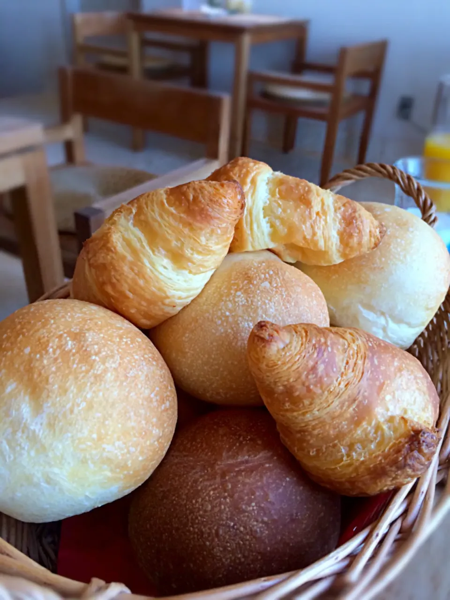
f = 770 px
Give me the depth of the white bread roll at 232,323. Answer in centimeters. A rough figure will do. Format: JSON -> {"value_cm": 36}
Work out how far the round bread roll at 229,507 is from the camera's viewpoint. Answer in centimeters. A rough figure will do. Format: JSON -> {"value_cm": 33}
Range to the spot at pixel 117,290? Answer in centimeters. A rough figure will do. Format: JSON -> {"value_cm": 36}
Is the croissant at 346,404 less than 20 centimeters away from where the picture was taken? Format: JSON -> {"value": false}
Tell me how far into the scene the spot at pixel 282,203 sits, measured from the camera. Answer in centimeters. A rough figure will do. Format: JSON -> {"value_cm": 39}
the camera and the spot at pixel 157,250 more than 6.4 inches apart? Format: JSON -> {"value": true}
